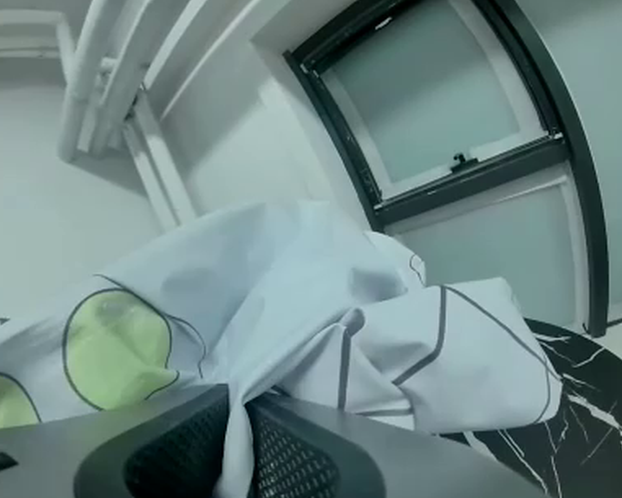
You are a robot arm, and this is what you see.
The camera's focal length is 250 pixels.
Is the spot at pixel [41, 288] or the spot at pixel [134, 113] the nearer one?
The spot at pixel [41, 288]
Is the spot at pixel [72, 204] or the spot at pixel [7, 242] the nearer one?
The spot at pixel [7, 242]
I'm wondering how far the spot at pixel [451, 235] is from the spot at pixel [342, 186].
21.4 inches
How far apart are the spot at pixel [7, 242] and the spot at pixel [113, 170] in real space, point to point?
30.6 inches
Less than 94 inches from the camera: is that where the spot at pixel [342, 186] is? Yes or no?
Yes
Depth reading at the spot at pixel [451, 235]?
43.4 inches
